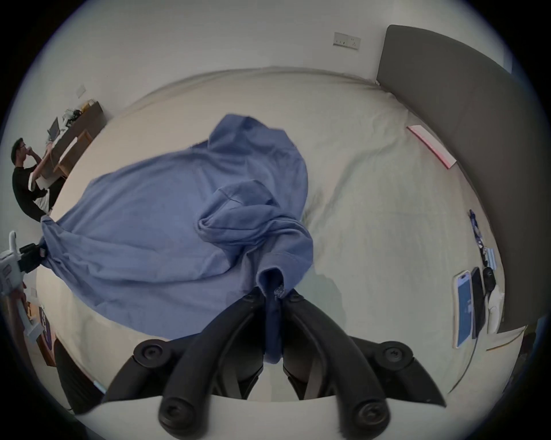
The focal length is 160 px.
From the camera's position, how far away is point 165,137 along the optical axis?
0.359 metres

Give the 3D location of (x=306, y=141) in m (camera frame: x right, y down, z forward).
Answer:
(0.066, -0.166, 0.315)

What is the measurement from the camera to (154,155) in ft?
1.061

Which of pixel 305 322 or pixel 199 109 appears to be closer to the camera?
pixel 305 322

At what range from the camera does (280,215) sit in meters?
0.165

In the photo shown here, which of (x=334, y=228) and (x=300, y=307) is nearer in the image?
(x=300, y=307)

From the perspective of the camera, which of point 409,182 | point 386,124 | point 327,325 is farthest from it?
point 386,124

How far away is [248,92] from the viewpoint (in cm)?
47.5

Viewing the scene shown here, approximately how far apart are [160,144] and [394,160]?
606 millimetres

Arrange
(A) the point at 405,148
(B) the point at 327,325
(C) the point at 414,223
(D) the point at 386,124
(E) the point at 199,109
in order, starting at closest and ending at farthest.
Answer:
1. (B) the point at 327,325
2. (C) the point at 414,223
3. (A) the point at 405,148
4. (D) the point at 386,124
5. (E) the point at 199,109

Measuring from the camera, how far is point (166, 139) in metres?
0.354

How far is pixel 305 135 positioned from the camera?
326 mm

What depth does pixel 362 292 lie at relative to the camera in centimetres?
18.4

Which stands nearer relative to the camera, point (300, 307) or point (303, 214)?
point (300, 307)

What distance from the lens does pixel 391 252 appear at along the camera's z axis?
0.206 metres

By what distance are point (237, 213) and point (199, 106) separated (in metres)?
0.540

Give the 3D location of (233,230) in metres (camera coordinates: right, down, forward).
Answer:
(-0.042, 0.010, 0.159)

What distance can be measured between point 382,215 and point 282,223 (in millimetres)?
187

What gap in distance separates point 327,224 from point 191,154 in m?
0.274

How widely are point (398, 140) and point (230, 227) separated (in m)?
0.501

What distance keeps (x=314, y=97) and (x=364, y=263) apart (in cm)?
54.4

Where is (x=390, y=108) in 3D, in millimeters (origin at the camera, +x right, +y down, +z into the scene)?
(485, -471, 465)

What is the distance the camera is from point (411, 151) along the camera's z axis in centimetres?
32.4
